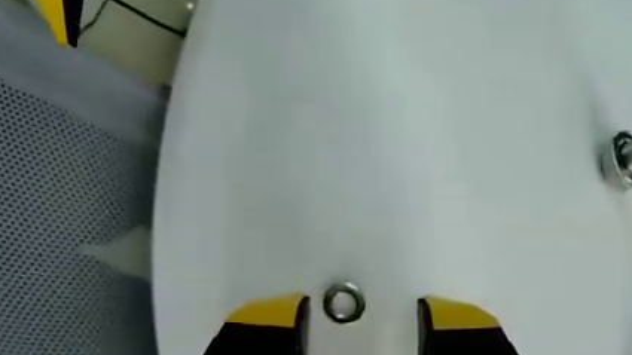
The true width of the washer is two centimetres.
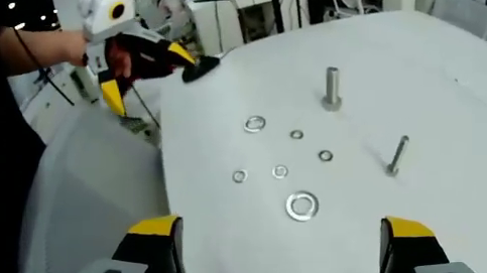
The true width of the large washer is four centimetres.
